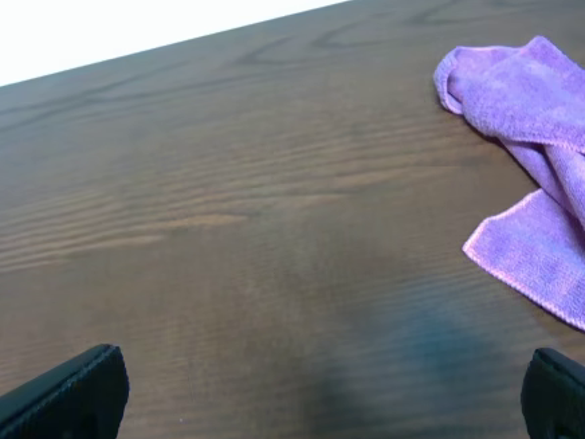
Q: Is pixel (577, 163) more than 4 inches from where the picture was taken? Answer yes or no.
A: yes
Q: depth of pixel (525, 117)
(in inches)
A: 11.1
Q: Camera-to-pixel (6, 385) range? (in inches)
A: 10.6
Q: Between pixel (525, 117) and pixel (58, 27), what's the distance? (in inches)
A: 22.0
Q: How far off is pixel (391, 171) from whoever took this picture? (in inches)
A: 12.6
